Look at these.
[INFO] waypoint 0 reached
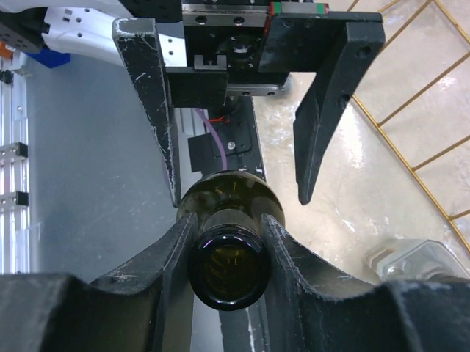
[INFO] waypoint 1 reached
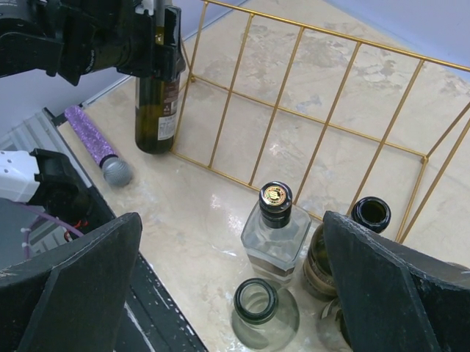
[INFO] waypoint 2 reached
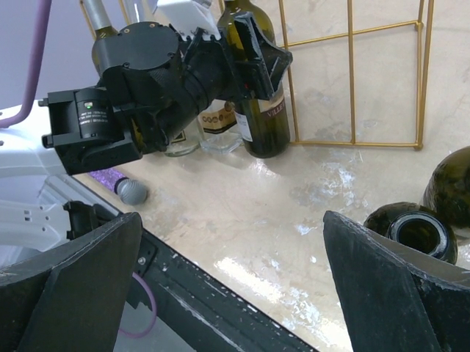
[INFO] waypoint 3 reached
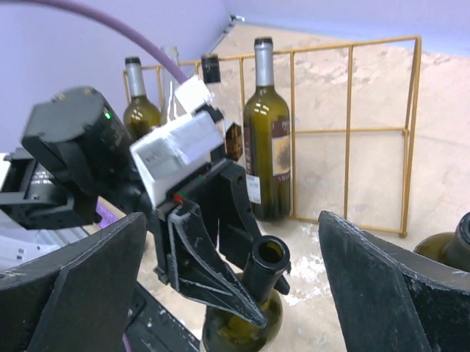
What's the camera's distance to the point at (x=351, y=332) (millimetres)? 109 mm, roughly.
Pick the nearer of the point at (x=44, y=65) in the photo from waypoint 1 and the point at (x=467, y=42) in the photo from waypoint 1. Looks like the point at (x=44, y=65) in the photo from waypoint 1.
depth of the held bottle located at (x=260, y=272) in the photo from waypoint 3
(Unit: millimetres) 237 mm, roughly.
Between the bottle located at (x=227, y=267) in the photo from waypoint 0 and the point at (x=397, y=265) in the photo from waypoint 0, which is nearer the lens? That would be the bottle located at (x=227, y=267) in the photo from waypoint 0.
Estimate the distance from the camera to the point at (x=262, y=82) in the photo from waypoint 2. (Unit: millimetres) About 365 mm from the camera.
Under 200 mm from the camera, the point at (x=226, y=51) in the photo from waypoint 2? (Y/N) N.
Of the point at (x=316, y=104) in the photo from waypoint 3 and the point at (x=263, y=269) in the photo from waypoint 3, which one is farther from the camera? The point at (x=316, y=104) in the photo from waypoint 3 is the farther one.
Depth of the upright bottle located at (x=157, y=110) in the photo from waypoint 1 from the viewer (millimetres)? It's about 548 mm away.
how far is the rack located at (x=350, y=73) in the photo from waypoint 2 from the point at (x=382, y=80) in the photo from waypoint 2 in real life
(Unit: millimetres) They're about 49 mm apart.
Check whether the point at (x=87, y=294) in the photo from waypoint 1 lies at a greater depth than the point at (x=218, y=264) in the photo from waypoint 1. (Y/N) N.
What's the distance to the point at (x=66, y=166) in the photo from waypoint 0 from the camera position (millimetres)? Looks like 662 mm.
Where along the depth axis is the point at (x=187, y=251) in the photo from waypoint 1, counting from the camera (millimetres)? The camera is 546 mm from the point at (x=187, y=251) in the photo from waypoint 1.
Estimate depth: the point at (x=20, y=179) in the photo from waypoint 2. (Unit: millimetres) It's about 731 mm away.
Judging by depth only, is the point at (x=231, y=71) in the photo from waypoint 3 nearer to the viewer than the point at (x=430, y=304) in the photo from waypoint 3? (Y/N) N.
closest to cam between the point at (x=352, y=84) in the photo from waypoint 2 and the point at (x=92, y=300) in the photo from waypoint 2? Going with the point at (x=92, y=300) in the photo from waypoint 2.
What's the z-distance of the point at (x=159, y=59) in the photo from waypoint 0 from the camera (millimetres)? Maybe 169 mm.
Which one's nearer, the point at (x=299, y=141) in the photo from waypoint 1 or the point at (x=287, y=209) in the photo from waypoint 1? It looks like the point at (x=287, y=209) in the photo from waypoint 1 is nearer.
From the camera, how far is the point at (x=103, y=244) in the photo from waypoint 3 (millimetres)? About 106 mm from the camera.
